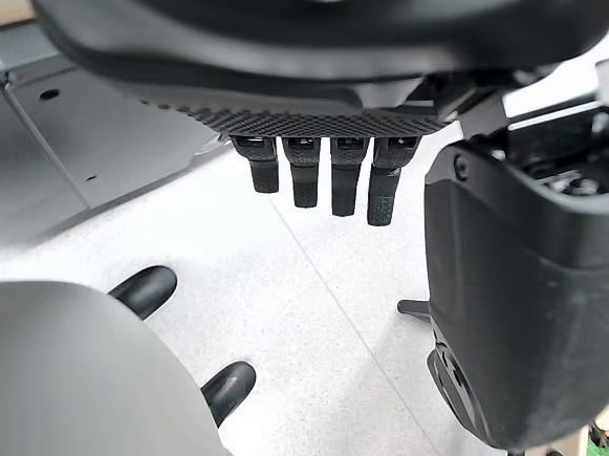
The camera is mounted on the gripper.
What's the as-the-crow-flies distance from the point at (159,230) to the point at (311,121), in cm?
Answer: 55.2
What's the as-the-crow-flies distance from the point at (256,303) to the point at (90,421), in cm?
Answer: 48.4
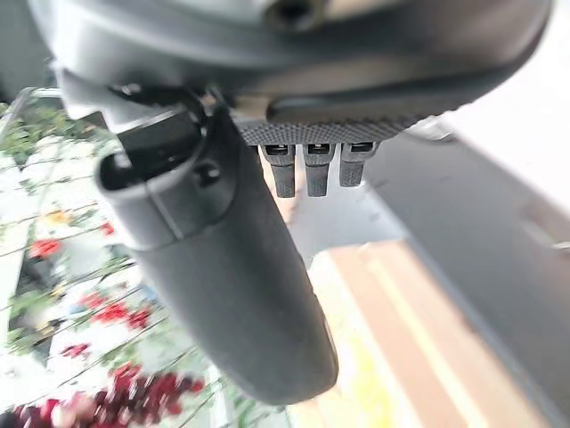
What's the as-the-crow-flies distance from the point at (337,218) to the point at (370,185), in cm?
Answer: 13.1
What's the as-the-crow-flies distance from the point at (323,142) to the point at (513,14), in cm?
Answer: 5.6
